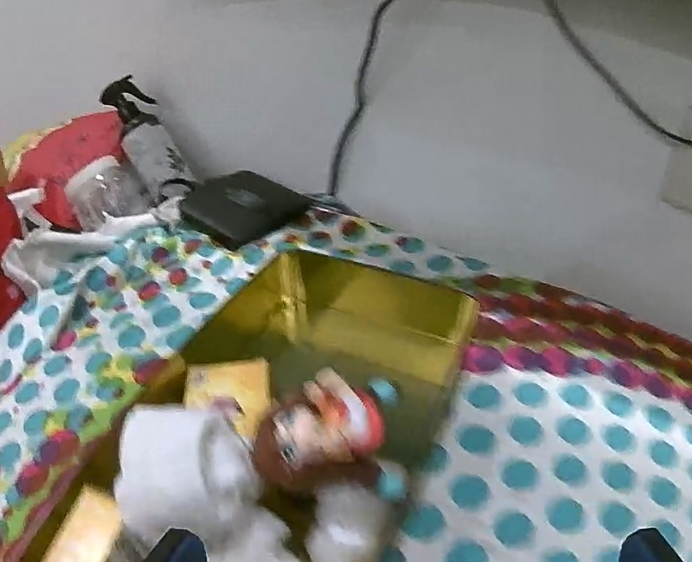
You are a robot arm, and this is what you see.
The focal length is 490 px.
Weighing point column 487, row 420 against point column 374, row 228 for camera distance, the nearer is point column 487, row 420.
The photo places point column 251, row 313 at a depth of 34.9 centimetres.
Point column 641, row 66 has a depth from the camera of 30.3 centimetres.
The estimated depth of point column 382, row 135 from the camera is 45.9 centimetres.
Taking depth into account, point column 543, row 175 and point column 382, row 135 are 15.4 centimetres apart.
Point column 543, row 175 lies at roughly 39.2 centimetres from the camera.
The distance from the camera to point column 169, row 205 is 51.4 centimetres.
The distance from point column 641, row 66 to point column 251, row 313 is 34.5 centimetres.
